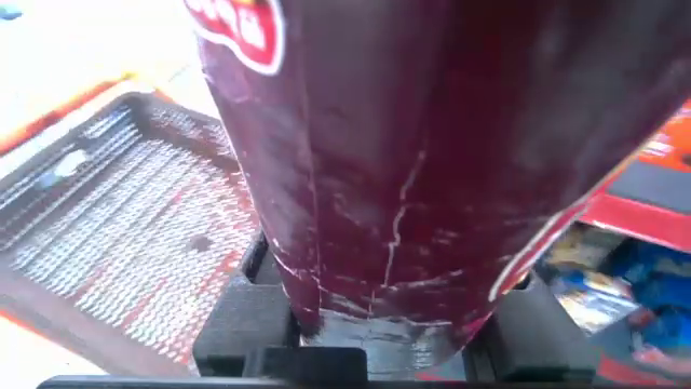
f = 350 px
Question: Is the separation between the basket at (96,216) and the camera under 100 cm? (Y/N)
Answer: Y

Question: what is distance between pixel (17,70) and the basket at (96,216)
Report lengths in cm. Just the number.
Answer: 75.5

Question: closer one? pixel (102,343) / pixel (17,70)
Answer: pixel (102,343)

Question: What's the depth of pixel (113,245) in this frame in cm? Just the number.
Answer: 49.3

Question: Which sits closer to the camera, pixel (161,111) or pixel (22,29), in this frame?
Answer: pixel (161,111)

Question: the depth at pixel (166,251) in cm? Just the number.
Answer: 49.1

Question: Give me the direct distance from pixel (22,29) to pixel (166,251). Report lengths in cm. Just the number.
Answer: 100.7

